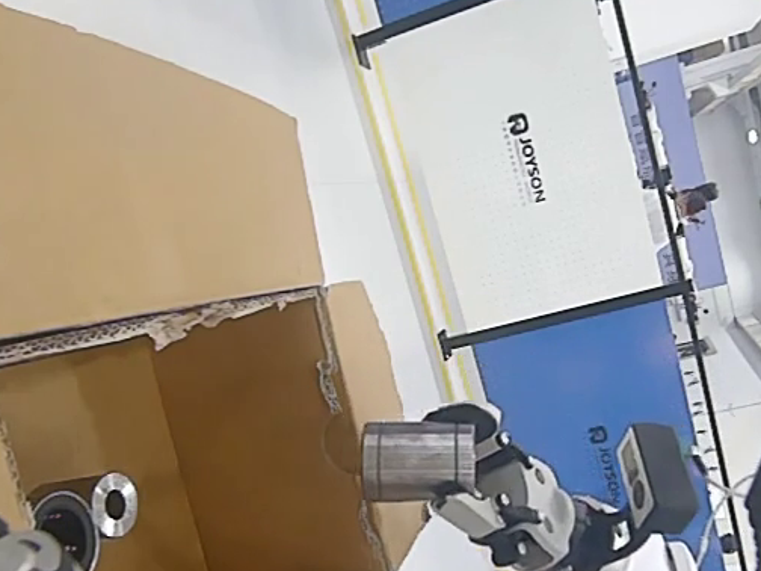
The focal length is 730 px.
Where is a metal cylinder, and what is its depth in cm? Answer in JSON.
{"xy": [409, 461], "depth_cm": 44.7}
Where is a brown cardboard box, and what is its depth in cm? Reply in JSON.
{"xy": [156, 324], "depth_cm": 34.3}
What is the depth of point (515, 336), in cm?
329.9
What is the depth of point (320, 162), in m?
2.56
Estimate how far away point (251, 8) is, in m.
2.30
